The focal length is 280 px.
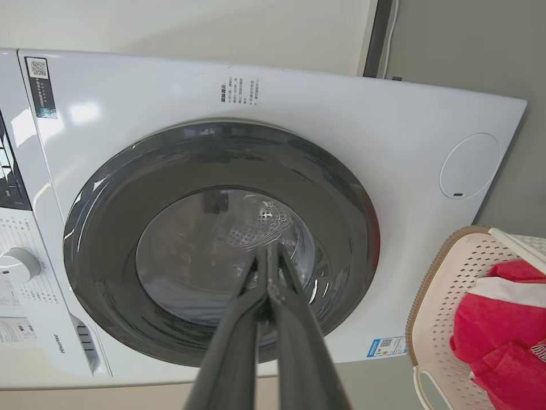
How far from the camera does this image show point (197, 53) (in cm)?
94.8

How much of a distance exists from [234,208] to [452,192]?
1.392 ft

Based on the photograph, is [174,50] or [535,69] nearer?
[535,69]

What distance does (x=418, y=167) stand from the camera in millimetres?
515

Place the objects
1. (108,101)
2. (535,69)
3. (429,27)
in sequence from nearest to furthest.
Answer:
1. (108,101)
2. (535,69)
3. (429,27)

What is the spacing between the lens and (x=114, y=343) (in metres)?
0.573

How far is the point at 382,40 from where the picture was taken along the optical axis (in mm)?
1070

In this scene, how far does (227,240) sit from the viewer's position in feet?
1.754

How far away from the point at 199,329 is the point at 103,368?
10.50 inches

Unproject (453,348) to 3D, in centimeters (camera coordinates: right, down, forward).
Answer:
(36.2, 28.8, 54.2)

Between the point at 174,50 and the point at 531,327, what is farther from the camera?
the point at 174,50

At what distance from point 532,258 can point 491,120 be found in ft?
0.934

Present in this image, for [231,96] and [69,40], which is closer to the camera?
[231,96]

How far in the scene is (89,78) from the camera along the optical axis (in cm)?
35.8

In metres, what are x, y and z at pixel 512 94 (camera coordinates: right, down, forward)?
(0.467, -0.214, 0.560)

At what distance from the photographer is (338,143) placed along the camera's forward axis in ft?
1.504

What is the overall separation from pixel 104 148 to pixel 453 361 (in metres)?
0.725

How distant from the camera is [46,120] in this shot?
1.217ft

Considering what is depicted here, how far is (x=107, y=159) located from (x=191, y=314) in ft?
1.118

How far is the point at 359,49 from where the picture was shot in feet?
3.548

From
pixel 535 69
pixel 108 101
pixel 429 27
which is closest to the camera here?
pixel 108 101

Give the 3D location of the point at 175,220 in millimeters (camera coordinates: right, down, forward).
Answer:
(-168, 27, 477)

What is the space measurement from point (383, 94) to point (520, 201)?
0.347 metres
